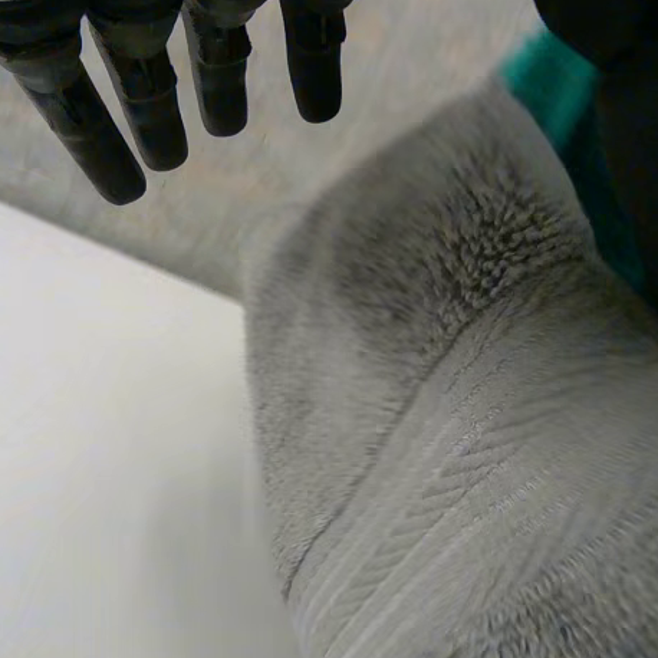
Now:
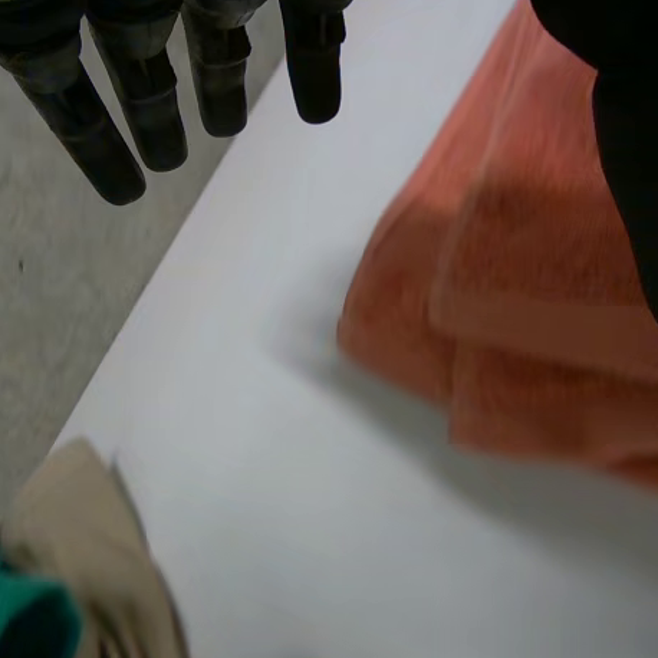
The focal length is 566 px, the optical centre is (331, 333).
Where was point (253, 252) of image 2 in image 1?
out of view
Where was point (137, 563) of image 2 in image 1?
out of view
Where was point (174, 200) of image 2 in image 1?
out of view
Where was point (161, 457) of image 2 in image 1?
out of view
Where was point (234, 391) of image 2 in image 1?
out of view
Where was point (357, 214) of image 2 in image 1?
out of view
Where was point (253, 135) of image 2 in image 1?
out of view
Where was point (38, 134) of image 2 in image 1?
out of view
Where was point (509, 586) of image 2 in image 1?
out of view
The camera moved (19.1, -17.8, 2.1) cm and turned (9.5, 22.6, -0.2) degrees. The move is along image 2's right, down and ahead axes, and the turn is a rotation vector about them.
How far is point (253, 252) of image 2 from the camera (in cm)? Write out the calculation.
Match in image 1: out of view, so can't triangulate
Estimated depth ~ 37.6 cm
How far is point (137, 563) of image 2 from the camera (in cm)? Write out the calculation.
Match in image 1: out of view, so can't triangulate
Estimated depth ~ 26.0 cm
